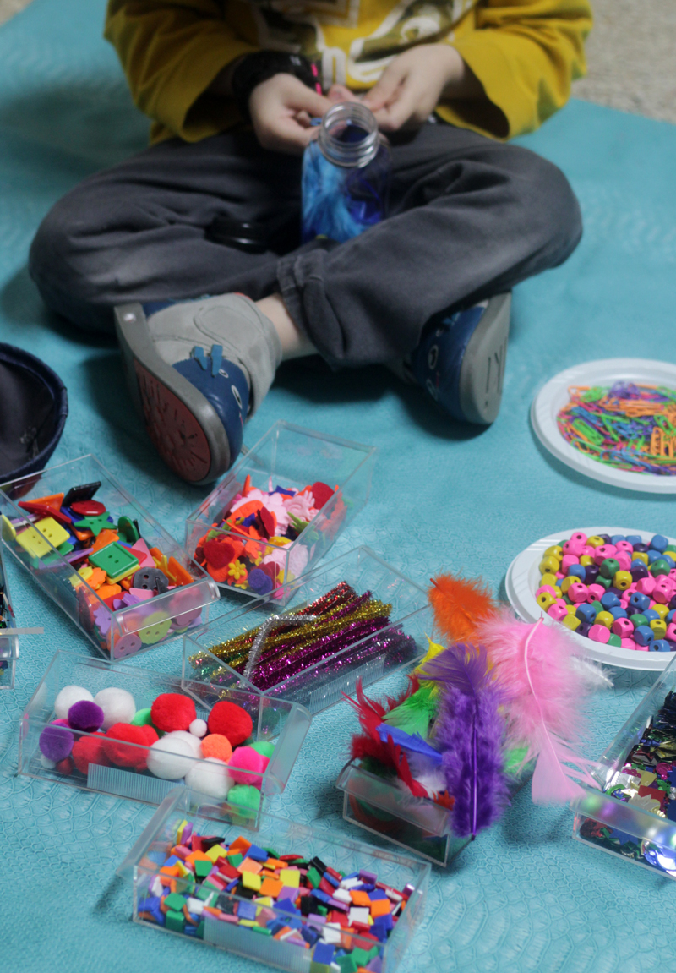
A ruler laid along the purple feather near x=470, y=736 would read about 11.0 cm.
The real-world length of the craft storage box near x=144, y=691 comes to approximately 16.6 cm.
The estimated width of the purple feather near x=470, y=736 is 3.9 cm.
